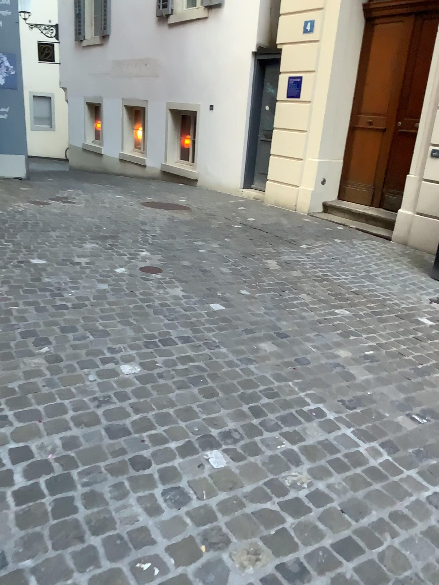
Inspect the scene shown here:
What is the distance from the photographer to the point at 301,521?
1.61 metres

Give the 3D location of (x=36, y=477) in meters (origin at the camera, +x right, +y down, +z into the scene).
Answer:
(-0.60, 0.64, 1.61)

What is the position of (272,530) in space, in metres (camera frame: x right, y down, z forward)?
(0.17, 0.78, 1.56)

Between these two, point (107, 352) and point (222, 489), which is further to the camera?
point (107, 352)

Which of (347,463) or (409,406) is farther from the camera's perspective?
(409,406)

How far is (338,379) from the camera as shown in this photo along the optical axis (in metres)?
2.59

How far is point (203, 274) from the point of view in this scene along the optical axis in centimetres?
390

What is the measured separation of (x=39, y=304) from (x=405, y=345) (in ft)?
7.55

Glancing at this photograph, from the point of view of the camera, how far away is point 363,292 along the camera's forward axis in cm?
402

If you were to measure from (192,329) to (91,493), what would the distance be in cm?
141

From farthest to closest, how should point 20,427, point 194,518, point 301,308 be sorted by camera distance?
1. point 301,308
2. point 20,427
3. point 194,518

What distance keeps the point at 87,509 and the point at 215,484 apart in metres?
0.44

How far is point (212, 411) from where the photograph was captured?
2139 mm

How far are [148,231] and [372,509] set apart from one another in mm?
3674

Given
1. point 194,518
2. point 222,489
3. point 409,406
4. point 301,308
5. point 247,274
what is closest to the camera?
point 194,518

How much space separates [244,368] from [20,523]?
1355 millimetres

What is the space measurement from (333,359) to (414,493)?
1063mm

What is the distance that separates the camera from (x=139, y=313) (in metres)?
3.01

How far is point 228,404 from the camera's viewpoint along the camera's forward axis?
7.23 ft

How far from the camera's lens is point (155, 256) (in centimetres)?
414

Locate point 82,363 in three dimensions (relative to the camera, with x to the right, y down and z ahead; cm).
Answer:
(-66, 37, 234)

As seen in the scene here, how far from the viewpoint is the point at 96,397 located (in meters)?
2.09
